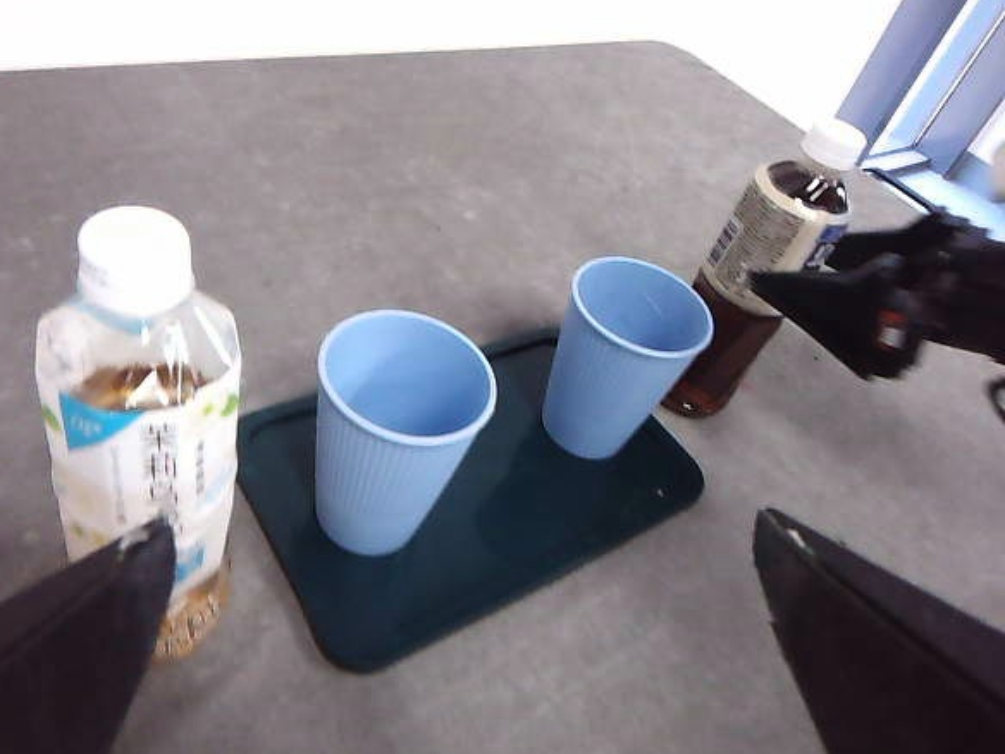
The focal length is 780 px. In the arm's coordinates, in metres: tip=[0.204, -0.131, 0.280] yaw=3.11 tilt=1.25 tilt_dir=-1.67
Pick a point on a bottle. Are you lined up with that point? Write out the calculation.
Bottle: at (138, 355)
Where the gripper would land, going straight down: below the picture
Error right in the picture ≈ -0.088 m
Error up in the picture ≈ 0.107 m
Picture right, in the arm's axes = (cos(yaw), sin(yaw)) = (cos(3.11), sin(3.11)) = (-1.000, 0.032)
Picture up, in the arm's axes = (-sin(yaw), cos(yaw)) = (-0.032, -1.000)
Move = error right × picture right + error up × picture up = -0.088 × (-1.000, 0.032) + 0.107 × (-0.032, -1.000) = (0.085, -0.110) m
Goal = tip + move = (0.204, -0.131) + (0.085, -0.110) = (0.289, -0.241) m
Distance to move = √(0.085² + (-0.110)²) = 0.139 m
Lined up (within 0.02 m)? 0.139 ≥ 0.02, so no
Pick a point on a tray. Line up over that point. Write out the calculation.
Tray: at (525, 512)
Where the gripper would land, going straight down: below the picture
Error right in the picture ≈ 0.085 m
Error up in the picture ≈ 0.218 m
Picture right, in the arm's axes = (cos(yaw), sin(yaw)) = (cos(3.11), sin(3.11)) = (-1.000, 0.032)
Picture up, in the arm's axes = (-sin(yaw), cos(yaw)) = (-0.032, -1.000)
Move = error right × picture right + error up × picture up = 0.085 × (-1.000, 0.032) + 0.218 × (-0.032, -1.000) = (-0.092, -0.215) m
Goal = tip + move = (0.204, -0.131) + (-0.092, -0.215) = (0.112, -0.346) m
Distance to move = √((-0.092)² + (-0.215)²) = 0.234 m
Lined up before the move (within 0.02 m)? 0.234 ≥ 0.02, so no
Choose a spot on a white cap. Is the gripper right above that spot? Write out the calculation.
White cap: at (135, 248)
Where the gripper would land, going straight down: below the picture
Error right in the picture ≈ -0.091 m
Error up in the picture ≈ 0.117 m
Picture right, in the arm's axes = (cos(yaw), sin(yaw)) = (cos(3.11), sin(3.11)) = (-1.000, 0.032)
Picture up, in the arm's axes = (-sin(yaw), cos(yaw)) = (-0.032, -1.000)
Move = error right × picture right + error up × picture up = -0.091 × (-1.000, 0.032) + 0.117 × (-0.032, -1.000) = (0.087, -0.120) m
Goal = tip + move = (0.204, -0.131) + (0.087, -0.120) = (0.291, -0.251) m
Distance to move = √(0.087² + (-0.120)²) = 0.148 m
Lined up (within 0.02 m)? 0.148 ≥ 0.02, so no
